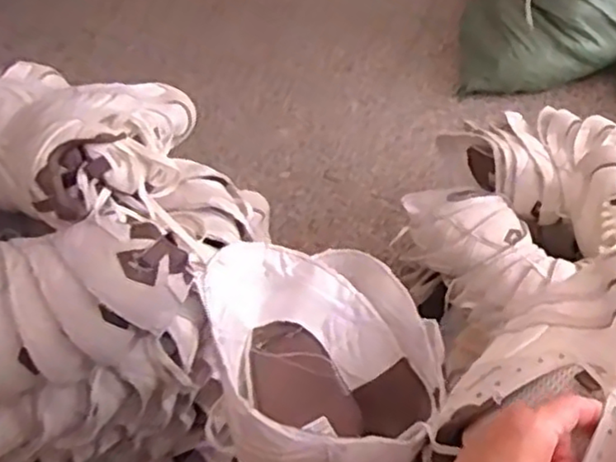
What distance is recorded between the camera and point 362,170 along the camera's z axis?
1325 mm

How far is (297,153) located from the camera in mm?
1374

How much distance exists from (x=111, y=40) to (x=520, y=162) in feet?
3.845

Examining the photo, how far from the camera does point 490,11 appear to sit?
4.353ft

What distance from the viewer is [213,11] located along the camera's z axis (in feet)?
5.773

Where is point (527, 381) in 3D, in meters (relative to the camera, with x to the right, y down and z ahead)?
(0.137, 0.094, 0.393)

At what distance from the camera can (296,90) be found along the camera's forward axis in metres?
1.520

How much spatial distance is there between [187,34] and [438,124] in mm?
698

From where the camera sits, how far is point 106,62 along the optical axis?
1651 mm

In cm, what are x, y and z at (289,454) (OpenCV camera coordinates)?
(-0.7, 13.1, 40.3)

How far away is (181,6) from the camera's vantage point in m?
1.783

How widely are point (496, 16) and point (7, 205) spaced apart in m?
0.976

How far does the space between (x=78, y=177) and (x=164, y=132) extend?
108mm

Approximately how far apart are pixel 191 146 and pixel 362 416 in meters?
0.991

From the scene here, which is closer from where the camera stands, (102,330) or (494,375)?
(494,375)

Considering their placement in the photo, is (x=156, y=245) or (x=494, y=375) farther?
(x=156, y=245)

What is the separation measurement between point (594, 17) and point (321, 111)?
61.4 centimetres

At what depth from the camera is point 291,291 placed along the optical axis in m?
0.514

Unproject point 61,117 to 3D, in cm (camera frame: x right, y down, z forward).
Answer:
(-22.5, -11.1, 69.3)

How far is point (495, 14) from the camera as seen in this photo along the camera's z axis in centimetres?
132.0
